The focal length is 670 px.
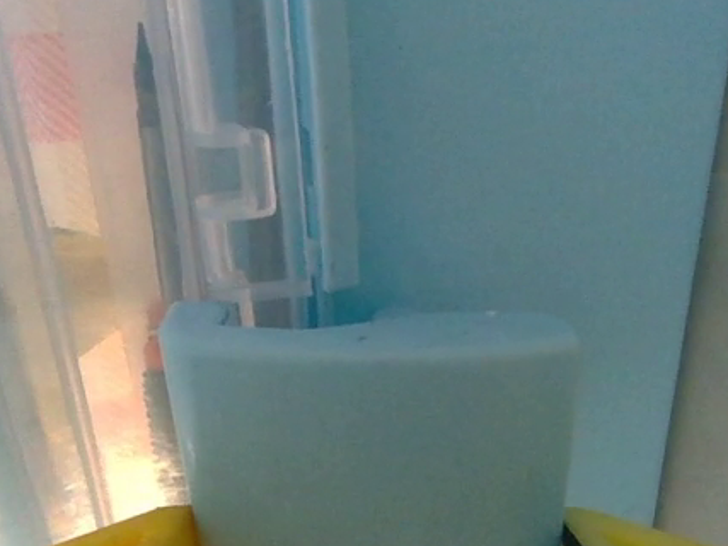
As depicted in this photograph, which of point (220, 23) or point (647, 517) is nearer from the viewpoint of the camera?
point (220, 23)

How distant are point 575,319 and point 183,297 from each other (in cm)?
5.7

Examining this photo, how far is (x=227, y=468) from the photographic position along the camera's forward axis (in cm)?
7.8

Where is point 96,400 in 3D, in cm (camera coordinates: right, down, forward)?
(-3.8, 1.8, 9.4)

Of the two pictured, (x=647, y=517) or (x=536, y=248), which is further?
(x=647, y=517)

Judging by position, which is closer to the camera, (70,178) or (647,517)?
(70,178)

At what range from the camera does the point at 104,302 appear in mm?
89

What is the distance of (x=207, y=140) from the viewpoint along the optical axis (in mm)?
80

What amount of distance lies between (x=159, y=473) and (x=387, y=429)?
0.042 meters

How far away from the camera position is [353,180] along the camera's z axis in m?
0.084

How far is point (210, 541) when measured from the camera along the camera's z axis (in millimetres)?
82

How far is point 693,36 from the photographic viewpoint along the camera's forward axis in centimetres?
9.1

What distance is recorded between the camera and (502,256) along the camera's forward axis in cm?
9.3

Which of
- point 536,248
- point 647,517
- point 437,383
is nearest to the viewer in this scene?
point 437,383

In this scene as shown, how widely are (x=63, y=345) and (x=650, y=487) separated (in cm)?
10.5

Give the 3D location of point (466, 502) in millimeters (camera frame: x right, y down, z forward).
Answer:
(12, 26, 76)

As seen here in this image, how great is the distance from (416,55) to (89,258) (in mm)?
49

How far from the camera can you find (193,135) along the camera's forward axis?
0.080 meters

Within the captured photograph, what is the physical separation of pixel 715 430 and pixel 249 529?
3.31 inches

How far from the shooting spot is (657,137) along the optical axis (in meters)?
0.095

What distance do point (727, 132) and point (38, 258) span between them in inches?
4.05

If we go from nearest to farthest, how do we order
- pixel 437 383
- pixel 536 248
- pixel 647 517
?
pixel 437 383 < pixel 536 248 < pixel 647 517

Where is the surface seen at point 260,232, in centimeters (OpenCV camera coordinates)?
(-1.3, -0.5, 8.3)
